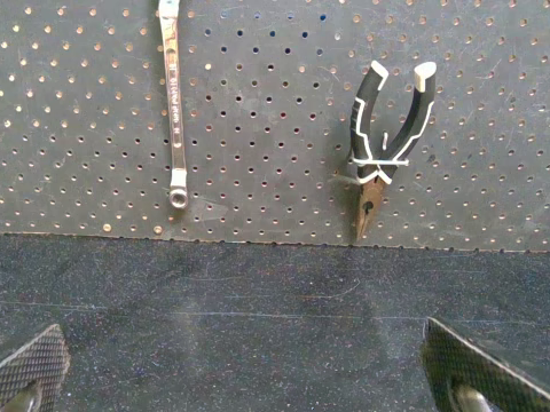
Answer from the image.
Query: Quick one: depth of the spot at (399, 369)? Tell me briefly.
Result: The spot at (399, 369) sits about 26.8 cm away.
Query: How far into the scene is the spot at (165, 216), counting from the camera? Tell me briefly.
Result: It's 36.2 cm away.
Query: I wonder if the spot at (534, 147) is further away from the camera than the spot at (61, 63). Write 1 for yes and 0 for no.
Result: 1
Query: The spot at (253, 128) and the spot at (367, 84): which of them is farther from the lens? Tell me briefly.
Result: I think the spot at (253, 128).
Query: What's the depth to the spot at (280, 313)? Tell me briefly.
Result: 30.2 cm, roughly.
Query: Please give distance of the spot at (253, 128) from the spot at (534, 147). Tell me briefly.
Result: I'd say 25.0 cm.
